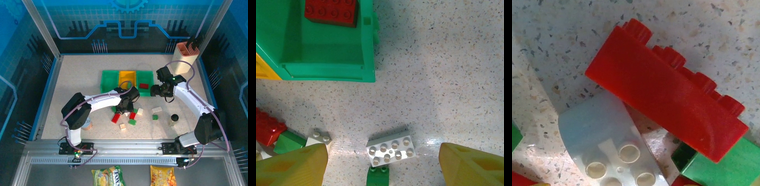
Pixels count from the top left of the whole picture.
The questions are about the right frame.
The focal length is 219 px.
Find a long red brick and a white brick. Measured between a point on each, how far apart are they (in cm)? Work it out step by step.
Long red brick: at (667, 96), depth ≈ 7.7 cm
White brick: at (610, 158), depth ≈ 9.7 cm
Gap in the image plane ≈ 3.3 cm
Depth gap = 9.7 - 7.7 = 2.0 cm
Distance = sqrt(gap in the image plane^2 + depth gap^2) = sqrt(3.3^2 + 2.0^2) = 3.9 cm
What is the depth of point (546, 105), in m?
0.107
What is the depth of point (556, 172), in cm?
12.0
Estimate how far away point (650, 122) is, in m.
0.113
